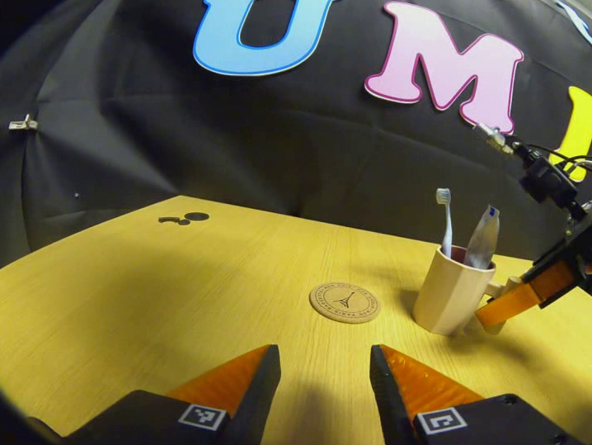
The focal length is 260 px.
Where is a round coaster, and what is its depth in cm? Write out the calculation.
Pixel: (345, 302)
Opposite edges: (309, 294), (380, 311)
Span in the image = sqrt((380 - 309)^2 + (311 - 294)^2) = 73 px
Real span ≈ 9.0 cm
Distance = focal length * real span / span in the image = 260 * 9.0 / 73 = 32.1 cm
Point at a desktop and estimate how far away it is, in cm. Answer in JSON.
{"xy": [150, 300], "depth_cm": 23.5}
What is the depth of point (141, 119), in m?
0.447
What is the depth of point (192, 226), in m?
0.451
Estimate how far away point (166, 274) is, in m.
0.290
